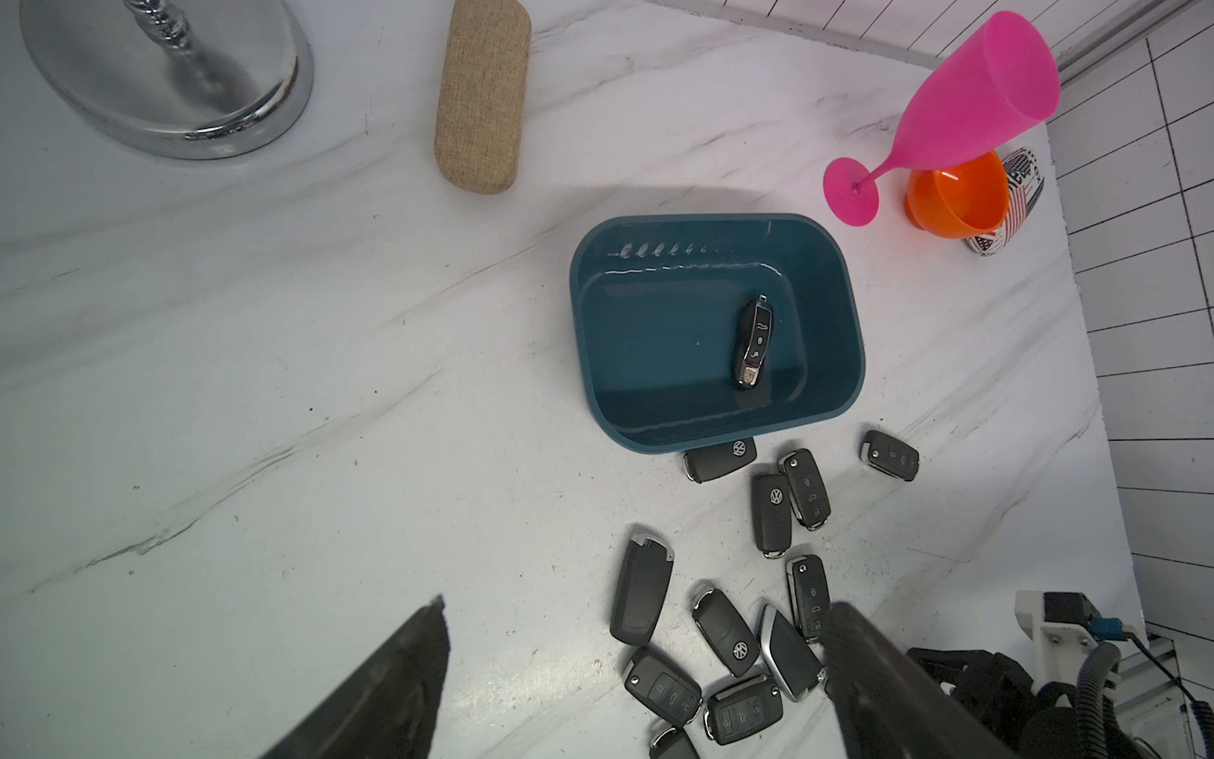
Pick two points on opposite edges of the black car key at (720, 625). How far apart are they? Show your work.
Actual size ≈ 7.0 cm
Edges: (700, 595), (750, 667)
Size in the image = √((750 − 700)² + (667 − 595)²) = 88 px
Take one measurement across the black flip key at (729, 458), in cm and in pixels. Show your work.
Actual size ≈ 6.7 cm
Edges: (684, 469), (756, 453)
Size in the image = √((756 − 684)² + (469 − 453)²) = 74 px
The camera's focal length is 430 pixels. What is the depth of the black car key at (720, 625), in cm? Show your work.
Depth = focal length × actual size / size in the image = 430 × 7.0 / 88 = 34.2 cm
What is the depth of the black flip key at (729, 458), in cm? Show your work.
Depth = focal length × actual size / size in the image = 430 × 6.7 / 74 = 38.9 cm
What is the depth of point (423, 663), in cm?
8.6
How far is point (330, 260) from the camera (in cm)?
30.6
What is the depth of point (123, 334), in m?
0.27
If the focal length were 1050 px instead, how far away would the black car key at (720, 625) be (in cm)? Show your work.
Depth = focal length × actual size / size in the image = 1050 × 7.0 / 88 = 83.5 cm
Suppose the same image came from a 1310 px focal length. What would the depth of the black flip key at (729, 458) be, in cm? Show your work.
Depth = focal length × actual size / size in the image = 1310 × 6.7 / 74 = 118.6 cm
